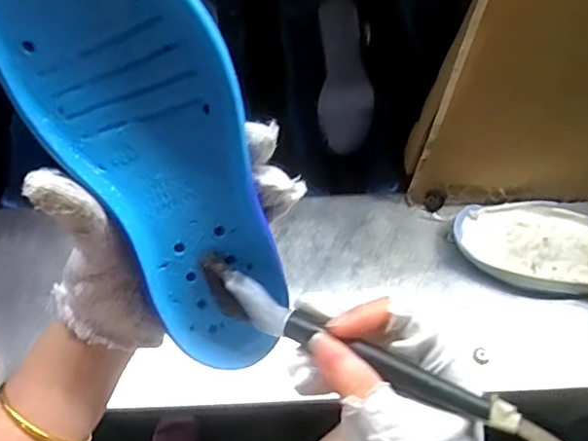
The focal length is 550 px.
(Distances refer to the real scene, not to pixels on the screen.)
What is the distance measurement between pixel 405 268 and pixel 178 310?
1.237 feet

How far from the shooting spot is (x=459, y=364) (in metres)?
0.577

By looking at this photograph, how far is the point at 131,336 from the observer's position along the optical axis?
303 mm

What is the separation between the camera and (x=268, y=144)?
10.63 inches

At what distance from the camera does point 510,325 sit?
0.606 metres

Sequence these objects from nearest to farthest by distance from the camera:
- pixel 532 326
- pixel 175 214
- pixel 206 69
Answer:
pixel 206 69
pixel 175 214
pixel 532 326

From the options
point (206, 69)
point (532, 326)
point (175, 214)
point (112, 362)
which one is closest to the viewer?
point (206, 69)

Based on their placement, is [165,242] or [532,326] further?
[532,326]

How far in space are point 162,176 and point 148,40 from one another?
0.064 m

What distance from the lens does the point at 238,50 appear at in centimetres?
83.4

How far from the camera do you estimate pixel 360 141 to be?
771 mm

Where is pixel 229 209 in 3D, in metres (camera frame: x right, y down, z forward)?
(-0.034, -0.005, 0.283)

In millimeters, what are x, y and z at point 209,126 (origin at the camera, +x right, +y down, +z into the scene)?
(-41, -45, 262)

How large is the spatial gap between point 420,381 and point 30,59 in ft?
0.723

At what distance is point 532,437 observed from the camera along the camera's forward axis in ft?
0.827

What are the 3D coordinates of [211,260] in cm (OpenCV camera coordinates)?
(-4.4, 2.1, 28.8)

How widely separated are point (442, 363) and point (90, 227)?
1.421 feet

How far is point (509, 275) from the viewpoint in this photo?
23.85 inches

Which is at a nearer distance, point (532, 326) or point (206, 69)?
point (206, 69)

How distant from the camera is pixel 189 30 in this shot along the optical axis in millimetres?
238

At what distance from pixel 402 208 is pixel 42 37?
51.1 cm

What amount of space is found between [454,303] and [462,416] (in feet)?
1.184

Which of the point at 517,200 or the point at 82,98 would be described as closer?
the point at 82,98
